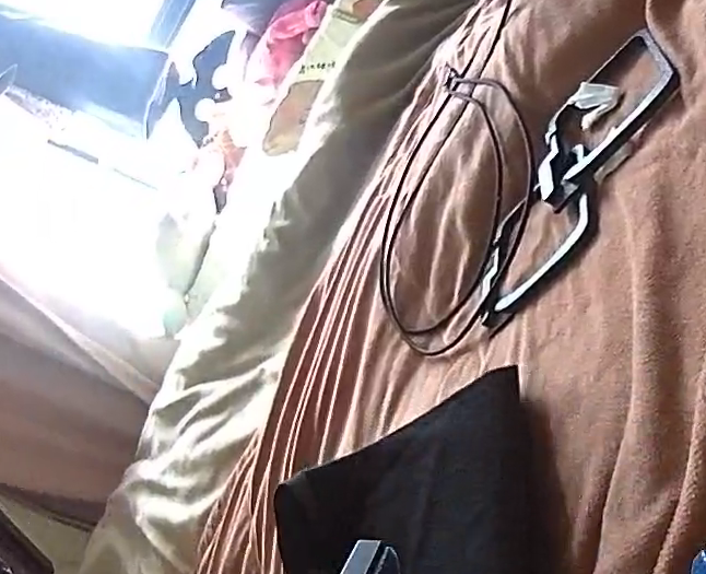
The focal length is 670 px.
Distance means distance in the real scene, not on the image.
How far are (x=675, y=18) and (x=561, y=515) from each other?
275 mm

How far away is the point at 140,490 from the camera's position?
4.004 ft

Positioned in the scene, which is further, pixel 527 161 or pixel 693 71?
pixel 527 161

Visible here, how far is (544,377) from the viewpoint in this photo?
326 millimetres

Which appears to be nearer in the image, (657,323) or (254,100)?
(657,323)

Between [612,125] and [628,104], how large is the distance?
1.5cm

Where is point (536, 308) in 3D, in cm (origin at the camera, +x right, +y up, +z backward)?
(9.9, -1.1, -36.4)

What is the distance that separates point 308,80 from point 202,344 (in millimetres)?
583

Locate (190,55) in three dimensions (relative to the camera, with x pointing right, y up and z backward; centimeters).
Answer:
(-52.8, 70.7, -198.9)

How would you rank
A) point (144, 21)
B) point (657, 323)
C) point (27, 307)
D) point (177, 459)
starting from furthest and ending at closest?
point (144, 21)
point (27, 307)
point (177, 459)
point (657, 323)

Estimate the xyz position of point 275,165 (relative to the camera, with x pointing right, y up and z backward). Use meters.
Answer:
(-0.176, 0.265, -1.488)

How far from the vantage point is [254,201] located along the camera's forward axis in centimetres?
151.0

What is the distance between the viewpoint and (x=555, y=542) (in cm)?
25.6

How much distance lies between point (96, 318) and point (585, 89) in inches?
55.20

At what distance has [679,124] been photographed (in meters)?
0.300

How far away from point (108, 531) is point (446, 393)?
120.9 centimetres

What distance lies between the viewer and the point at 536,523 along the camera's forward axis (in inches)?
10.73

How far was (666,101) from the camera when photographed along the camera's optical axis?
0.317m

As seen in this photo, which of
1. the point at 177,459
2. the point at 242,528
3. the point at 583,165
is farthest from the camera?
the point at 177,459

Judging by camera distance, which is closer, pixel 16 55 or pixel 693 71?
pixel 693 71

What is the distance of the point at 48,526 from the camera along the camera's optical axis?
1.828 meters

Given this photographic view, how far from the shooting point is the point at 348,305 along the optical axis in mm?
643

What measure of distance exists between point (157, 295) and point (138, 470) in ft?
1.541
